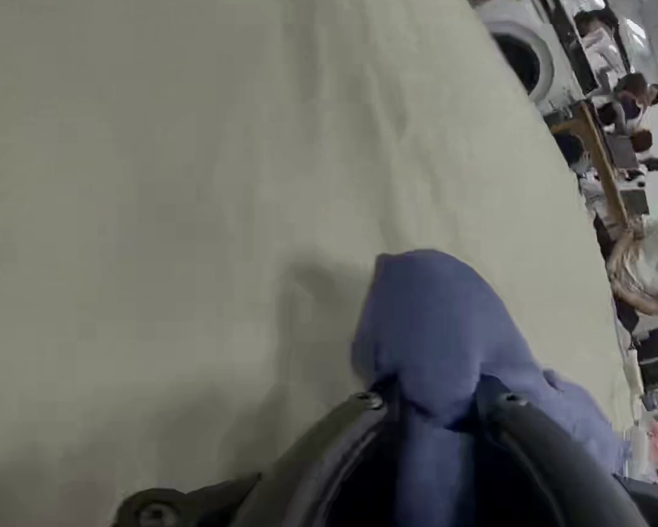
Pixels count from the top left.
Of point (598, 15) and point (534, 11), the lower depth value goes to point (534, 11).
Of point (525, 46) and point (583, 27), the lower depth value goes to point (525, 46).
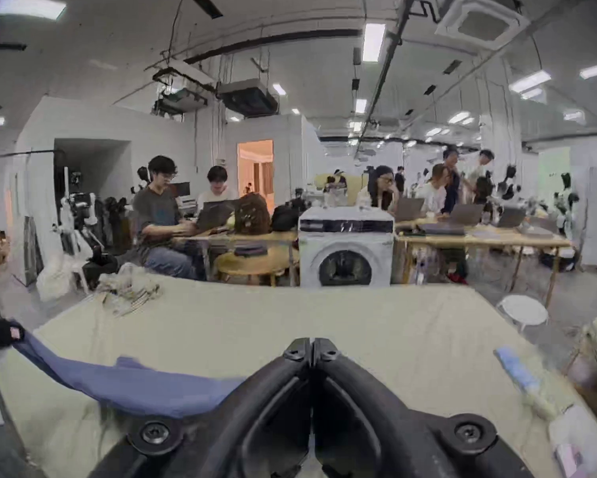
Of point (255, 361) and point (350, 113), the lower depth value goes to point (255, 361).
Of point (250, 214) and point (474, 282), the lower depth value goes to point (250, 214).
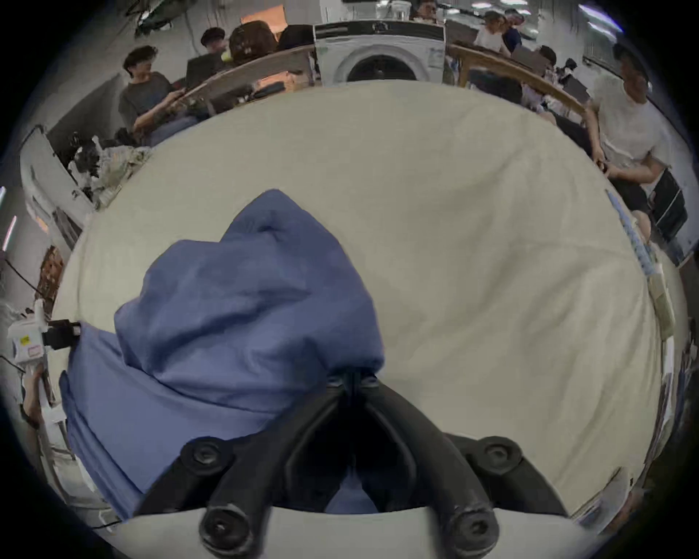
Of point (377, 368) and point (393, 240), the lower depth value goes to point (377, 368).
